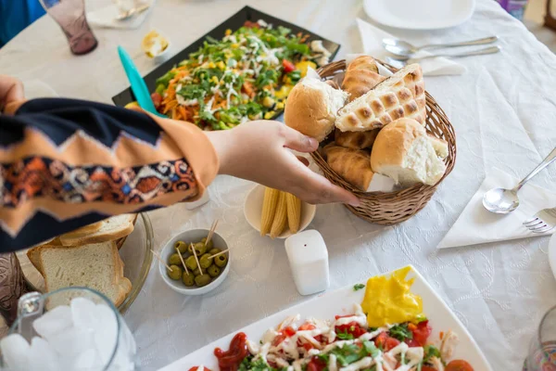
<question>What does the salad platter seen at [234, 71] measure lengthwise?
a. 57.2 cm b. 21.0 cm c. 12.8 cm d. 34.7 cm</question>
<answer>d. 34.7 cm</answer>
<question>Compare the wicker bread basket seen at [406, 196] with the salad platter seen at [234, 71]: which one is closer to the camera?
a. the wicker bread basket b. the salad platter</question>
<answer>a. the wicker bread basket</answer>
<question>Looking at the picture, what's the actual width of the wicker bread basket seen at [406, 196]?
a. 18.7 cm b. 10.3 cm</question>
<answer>a. 18.7 cm</answer>
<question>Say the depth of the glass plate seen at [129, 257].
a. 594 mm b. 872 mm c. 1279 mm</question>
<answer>b. 872 mm</answer>
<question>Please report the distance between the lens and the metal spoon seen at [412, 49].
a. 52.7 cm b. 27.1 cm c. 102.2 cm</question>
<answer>c. 102.2 cm</answer>
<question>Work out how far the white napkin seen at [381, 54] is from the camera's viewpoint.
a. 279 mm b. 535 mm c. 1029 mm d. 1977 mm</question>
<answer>c. 1029 mm</answer>
